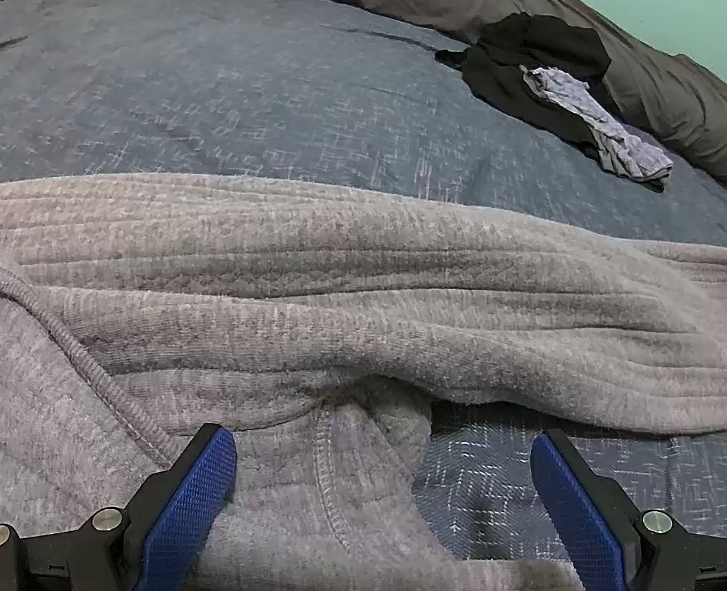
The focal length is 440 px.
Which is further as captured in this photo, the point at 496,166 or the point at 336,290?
the point at 496,166

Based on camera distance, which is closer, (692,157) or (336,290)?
(336,290)

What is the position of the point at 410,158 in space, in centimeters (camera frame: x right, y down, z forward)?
(3.2, -9.7, 29.7)

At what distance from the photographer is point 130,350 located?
0.392 ft

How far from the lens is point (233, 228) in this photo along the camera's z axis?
0.462 feet

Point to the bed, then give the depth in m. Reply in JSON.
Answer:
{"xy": [183, 88], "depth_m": 0.294}

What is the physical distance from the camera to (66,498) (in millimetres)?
89

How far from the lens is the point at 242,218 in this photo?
0.14m

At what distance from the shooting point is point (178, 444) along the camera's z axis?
0.11 m

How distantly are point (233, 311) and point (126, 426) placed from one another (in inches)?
1.91

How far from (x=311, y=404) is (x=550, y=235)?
0.399 feet

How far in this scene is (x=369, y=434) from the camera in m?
0.14

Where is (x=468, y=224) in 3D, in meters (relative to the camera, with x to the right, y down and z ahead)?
(0.039, -0.027, 0.159)

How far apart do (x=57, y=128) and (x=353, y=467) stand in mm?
272

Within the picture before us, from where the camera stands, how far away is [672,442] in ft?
0.61

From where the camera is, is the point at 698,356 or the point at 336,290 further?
the point at 698,356

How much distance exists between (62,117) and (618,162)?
596mm

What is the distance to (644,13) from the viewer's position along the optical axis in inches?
30.46
